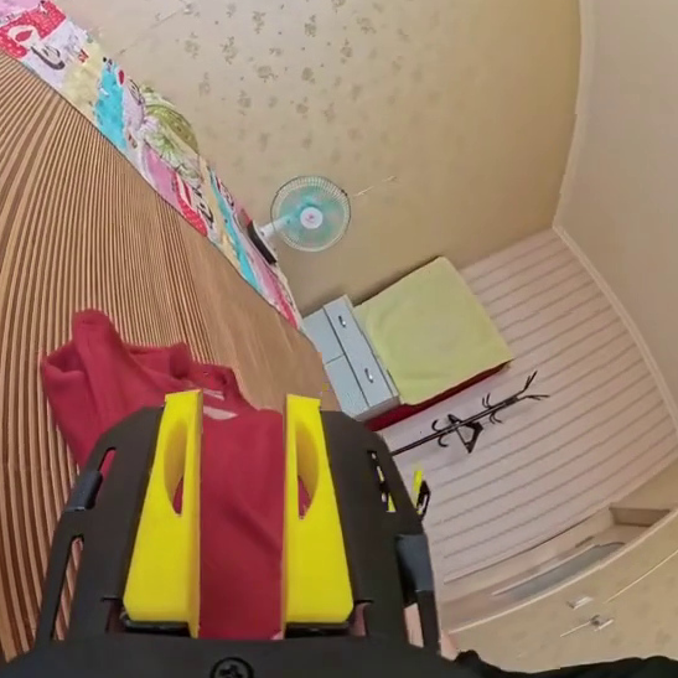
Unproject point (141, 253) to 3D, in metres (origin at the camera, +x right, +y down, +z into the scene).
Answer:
(-0.404, -0.198, 0.657)

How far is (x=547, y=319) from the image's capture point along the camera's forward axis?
3.62 metres

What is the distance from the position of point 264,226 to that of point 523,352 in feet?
9.36

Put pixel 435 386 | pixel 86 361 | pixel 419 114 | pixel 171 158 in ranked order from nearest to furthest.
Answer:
pixel 86 361 → pixel 171 158 → pixel 419 114 → pixel 435 386

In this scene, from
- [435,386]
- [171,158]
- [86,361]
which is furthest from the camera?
[435,386]

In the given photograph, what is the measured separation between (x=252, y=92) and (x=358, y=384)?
7.983 ft

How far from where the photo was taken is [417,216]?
3070 millimetres

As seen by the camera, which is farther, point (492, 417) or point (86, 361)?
point (492, 417)

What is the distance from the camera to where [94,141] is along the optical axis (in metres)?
0.66

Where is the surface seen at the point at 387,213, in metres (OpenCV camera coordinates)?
(0.434, -1.048, 2.920)

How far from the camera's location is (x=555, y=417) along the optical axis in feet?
10.61

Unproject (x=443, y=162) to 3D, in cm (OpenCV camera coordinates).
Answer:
(87.6, -139.5, 264.0)

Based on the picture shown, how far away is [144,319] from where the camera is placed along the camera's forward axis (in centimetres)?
54.0

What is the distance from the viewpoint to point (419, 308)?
3.52 m

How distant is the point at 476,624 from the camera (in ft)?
5.93

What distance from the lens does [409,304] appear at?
11.682 feet

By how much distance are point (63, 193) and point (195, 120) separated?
1568 millimetres

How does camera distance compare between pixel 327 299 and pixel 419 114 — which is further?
pixel 327 299

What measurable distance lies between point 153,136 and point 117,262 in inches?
40.34

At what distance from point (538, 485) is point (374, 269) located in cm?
264.6

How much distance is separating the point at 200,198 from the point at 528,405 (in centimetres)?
340.9

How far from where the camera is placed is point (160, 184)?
3.493 feet
